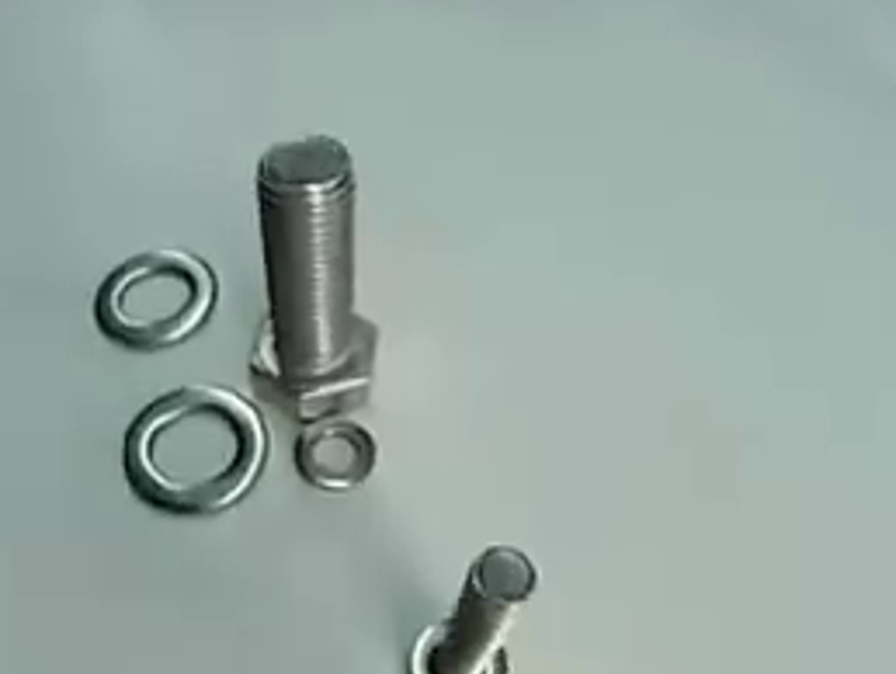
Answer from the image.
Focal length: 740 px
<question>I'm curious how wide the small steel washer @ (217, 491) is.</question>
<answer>Close to 0.036m.</answer>
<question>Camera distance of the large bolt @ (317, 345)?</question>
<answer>About 0.168m.</answer>
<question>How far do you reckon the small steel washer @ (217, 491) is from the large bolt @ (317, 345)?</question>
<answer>I get 0.042m.</answer>
